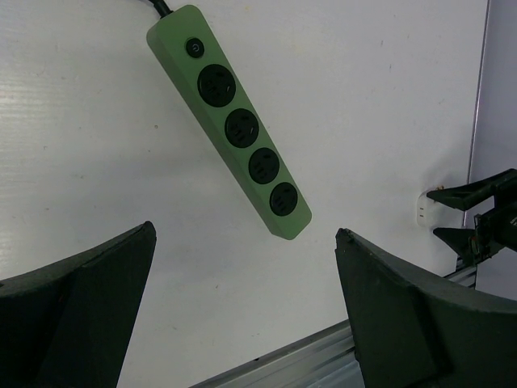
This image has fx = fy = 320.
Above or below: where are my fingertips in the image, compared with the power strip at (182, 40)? Below
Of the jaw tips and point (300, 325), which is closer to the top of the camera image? The jaw tips
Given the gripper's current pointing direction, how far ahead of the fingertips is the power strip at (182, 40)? About 18.1 cm
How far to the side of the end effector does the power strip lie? 5.8 cm to the left
